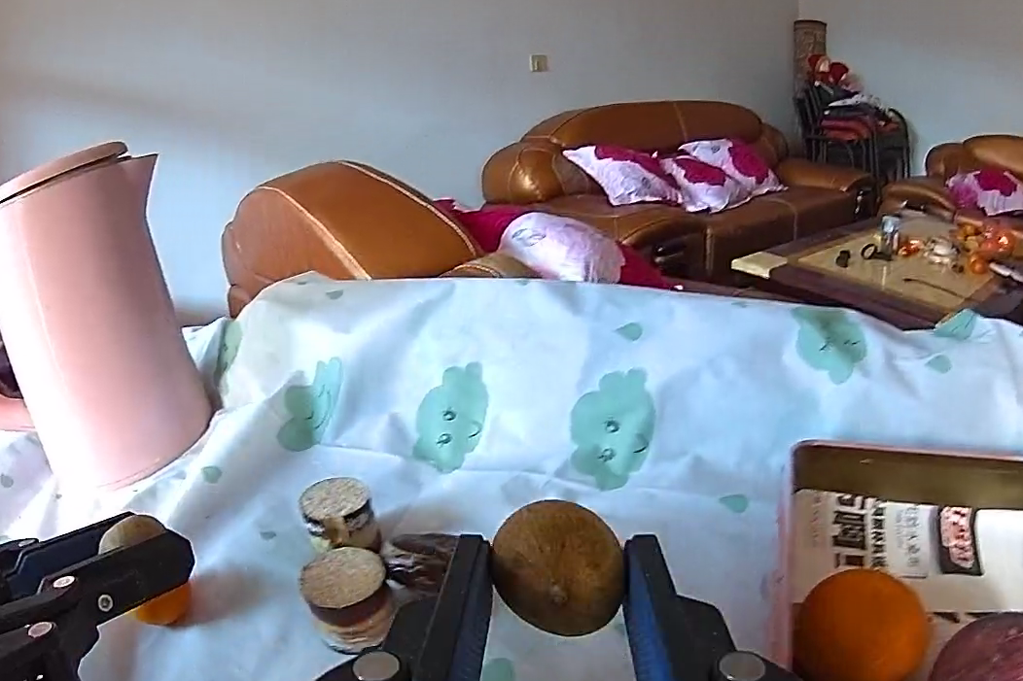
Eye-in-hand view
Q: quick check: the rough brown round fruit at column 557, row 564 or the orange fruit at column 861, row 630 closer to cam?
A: the rough brown round fruit
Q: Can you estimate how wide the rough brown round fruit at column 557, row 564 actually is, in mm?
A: 26 mm
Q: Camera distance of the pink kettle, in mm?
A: 310 mm
